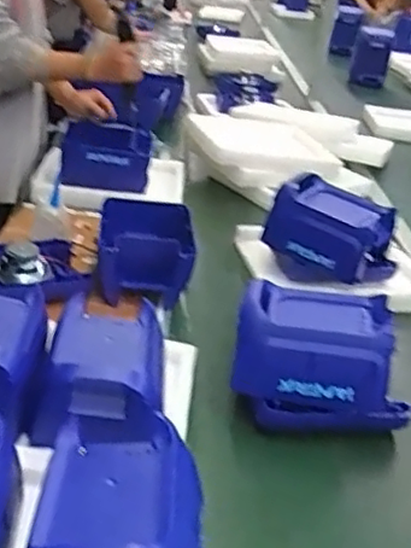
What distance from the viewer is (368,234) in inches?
51.92

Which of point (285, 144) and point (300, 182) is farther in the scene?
point (285, 144)

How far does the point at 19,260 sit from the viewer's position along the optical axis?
120.2 cm

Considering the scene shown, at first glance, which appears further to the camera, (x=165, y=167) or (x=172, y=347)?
(x=165, y=167)

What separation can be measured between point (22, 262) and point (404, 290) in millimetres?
763

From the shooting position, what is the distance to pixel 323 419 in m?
0.994

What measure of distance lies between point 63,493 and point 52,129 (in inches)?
63.33

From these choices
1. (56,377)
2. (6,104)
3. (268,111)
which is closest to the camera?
(56,377)

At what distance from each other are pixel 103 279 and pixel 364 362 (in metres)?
0.473

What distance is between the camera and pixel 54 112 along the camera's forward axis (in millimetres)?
2123

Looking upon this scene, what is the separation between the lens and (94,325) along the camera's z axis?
961mm

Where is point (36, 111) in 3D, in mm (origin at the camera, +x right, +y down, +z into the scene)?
(-426, -410, 1701)

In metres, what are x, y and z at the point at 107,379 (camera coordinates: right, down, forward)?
(-0.118, 0.126, 0.826)

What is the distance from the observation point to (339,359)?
0.962 m

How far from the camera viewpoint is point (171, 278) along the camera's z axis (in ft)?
4.011

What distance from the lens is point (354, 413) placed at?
3.237ft

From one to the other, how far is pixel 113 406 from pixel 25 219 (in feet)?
2.667

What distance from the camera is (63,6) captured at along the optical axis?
272.6 cm

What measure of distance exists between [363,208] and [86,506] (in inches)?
36.14

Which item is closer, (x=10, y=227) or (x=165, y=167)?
(x=10, y=227)

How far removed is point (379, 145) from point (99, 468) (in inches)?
69.72

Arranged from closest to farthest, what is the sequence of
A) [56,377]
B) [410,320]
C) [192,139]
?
[56,377] < [410,320] < [192,139]

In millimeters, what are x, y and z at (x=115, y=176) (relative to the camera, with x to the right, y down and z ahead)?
(-217, -232, 1630)
